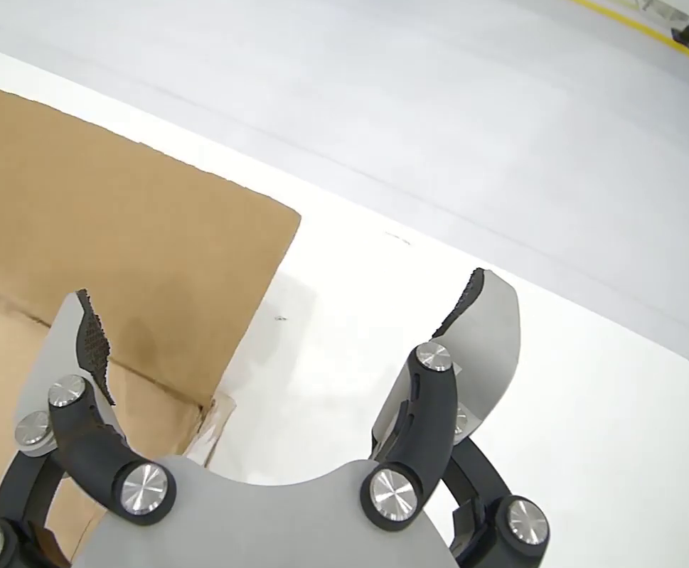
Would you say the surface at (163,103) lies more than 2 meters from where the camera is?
No.
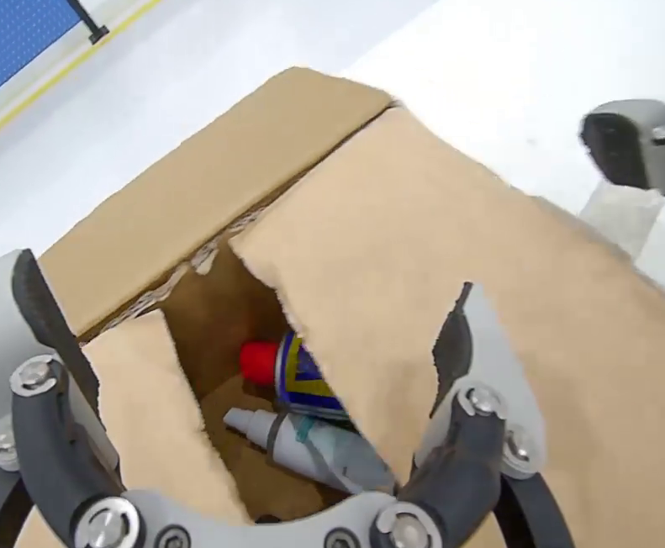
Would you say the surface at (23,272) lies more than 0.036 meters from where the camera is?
Yes.
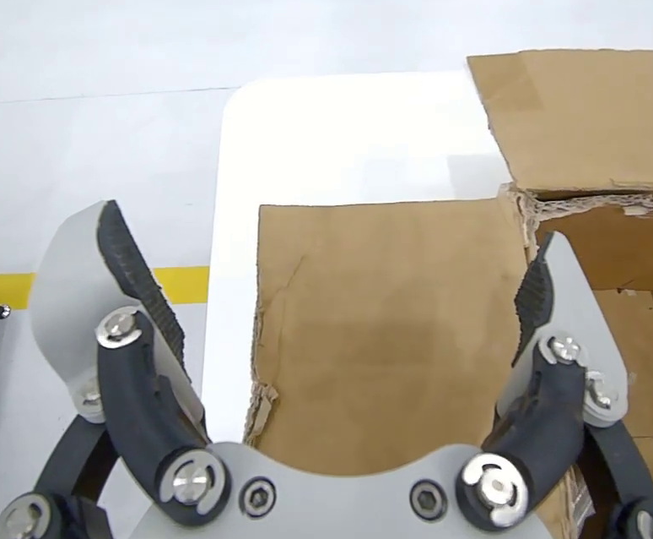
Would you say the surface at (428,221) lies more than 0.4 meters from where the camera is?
No.
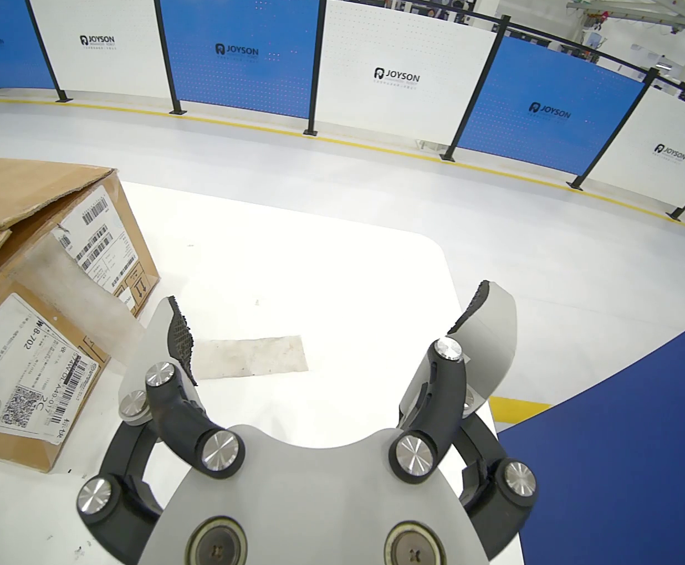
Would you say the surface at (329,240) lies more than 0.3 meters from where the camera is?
Yes.
